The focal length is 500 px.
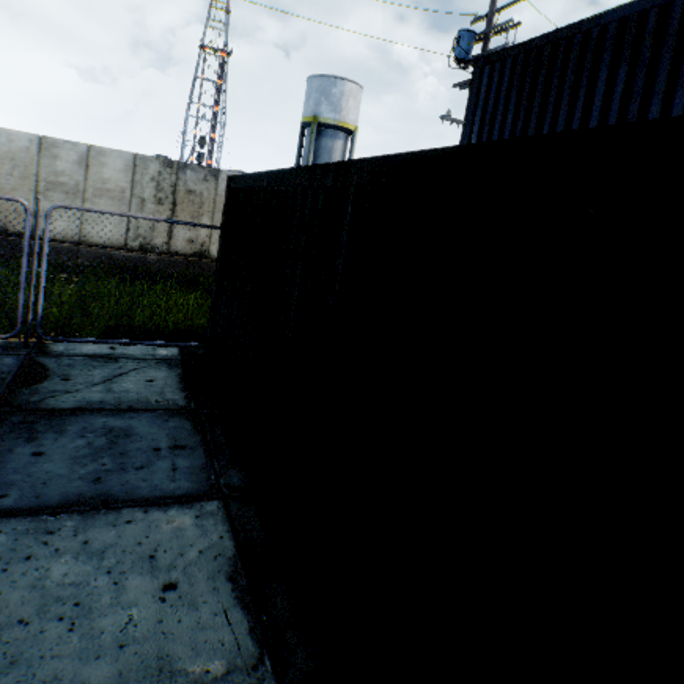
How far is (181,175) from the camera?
15404 millimetres

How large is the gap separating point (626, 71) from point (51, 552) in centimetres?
785

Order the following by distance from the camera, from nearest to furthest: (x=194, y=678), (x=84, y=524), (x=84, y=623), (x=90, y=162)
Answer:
(x=194, y=678), (x=84, y=623), (x=84, y=524), (x=90, y=162)

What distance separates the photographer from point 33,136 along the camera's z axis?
13726 mm

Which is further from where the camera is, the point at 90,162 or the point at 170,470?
the point at 90,162

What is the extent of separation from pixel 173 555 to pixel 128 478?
116cm

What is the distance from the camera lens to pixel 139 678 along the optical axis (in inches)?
117

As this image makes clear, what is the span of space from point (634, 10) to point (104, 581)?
26.9 feet

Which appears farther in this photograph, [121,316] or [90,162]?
[90,162]

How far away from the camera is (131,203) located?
15.1m

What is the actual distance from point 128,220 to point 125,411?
36.0 feet

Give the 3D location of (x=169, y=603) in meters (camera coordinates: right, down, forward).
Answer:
(-1.10, 1.62, 3.49)

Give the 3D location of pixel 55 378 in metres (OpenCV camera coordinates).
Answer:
(-3.68, 0.40, 6.73)

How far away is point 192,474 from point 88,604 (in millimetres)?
1669

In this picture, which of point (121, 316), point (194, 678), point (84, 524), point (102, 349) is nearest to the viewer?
point (194, 678)

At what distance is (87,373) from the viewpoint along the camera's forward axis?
7057 millimetres

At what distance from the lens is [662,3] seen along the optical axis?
5.52 metres

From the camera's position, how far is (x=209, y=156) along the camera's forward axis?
250ft

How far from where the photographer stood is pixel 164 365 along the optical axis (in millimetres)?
7839

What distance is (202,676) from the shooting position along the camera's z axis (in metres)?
3.03

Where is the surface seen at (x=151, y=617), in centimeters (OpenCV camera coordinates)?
(-116, 164, 337)

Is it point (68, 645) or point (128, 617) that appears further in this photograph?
point (128, 617)

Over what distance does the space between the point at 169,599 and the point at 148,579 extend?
0.80 feet
